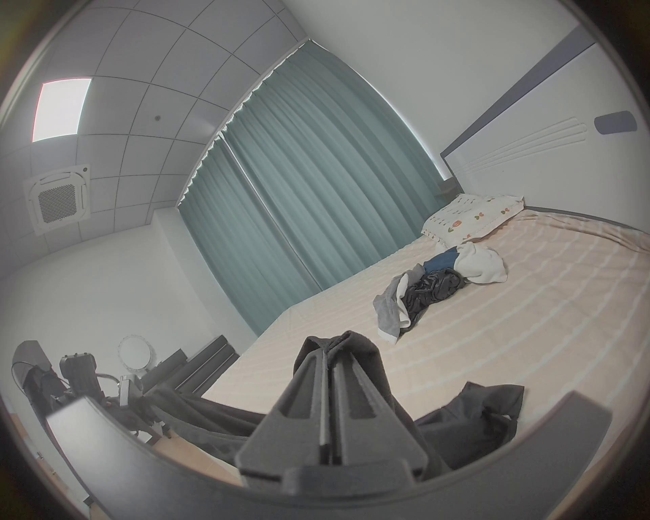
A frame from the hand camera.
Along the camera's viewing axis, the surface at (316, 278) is 208 centimeters out.
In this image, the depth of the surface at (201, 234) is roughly 253 centimeters.
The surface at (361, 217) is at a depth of 171 centimeters.
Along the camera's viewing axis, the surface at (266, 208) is 201 centimeters out.
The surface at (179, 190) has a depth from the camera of 234 centimeters.
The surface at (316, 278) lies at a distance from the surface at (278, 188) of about 113 centimeters.
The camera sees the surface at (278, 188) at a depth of 189 centimeters.
